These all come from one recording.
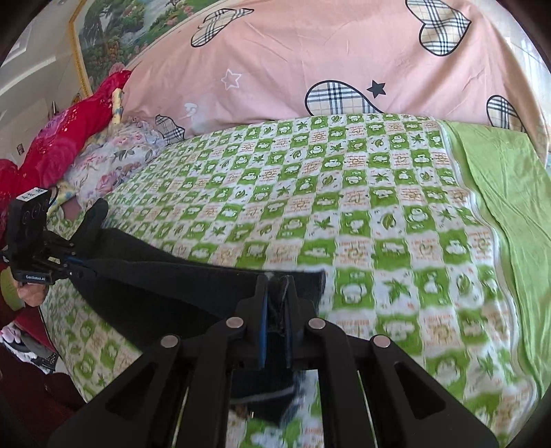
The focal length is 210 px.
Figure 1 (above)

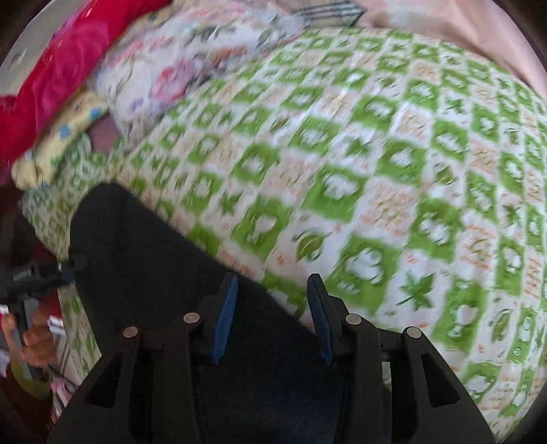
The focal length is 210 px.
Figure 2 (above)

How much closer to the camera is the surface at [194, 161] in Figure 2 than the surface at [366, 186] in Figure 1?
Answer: 6.0 cm
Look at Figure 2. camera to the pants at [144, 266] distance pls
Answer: About 14.0 cm
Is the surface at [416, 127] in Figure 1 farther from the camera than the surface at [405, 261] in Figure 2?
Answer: Yep
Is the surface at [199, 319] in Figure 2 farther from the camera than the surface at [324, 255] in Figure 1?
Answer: Nope
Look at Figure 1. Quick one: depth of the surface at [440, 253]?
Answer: About 17.0 cm
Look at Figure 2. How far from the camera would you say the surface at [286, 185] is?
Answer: About 16.5 cm
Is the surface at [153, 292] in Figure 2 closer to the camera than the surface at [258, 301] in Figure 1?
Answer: Nope
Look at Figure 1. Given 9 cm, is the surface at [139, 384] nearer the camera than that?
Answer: Yep
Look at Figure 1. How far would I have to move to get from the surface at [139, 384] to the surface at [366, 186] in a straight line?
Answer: About 31.7 cm
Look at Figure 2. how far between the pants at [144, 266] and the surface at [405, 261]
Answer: About 18.6 cm
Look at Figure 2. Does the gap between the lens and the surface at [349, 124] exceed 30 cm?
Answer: Nope
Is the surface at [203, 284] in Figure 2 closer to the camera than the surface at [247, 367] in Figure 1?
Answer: Nope
